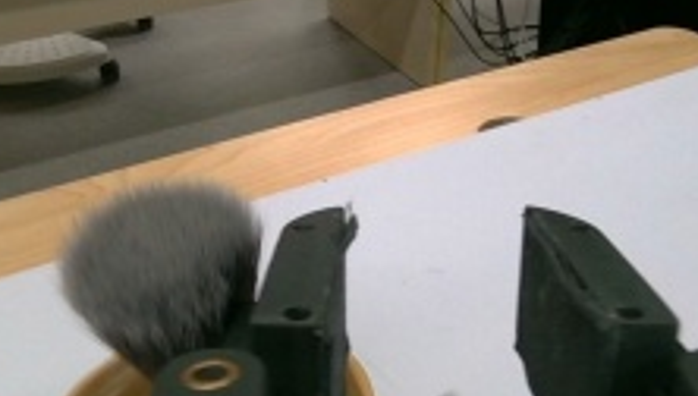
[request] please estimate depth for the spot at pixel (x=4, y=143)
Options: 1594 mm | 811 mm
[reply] 1594 mm
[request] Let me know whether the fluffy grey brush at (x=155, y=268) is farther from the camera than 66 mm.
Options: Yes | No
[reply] Yes
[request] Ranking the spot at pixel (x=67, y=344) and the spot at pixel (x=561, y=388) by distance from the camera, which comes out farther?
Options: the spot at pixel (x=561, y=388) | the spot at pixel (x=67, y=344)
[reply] the spot at pixel (x=67, y=344)
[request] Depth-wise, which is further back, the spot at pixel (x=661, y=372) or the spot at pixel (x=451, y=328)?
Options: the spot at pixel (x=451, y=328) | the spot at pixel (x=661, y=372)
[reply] the spot at pixel (x=451, y=328)
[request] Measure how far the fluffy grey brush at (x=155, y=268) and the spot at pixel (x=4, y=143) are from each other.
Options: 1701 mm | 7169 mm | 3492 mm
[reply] 1701 mm
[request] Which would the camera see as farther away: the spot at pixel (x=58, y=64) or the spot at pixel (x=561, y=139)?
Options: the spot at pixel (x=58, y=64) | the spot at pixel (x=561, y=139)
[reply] the spot at pixel (x=58, y=64)
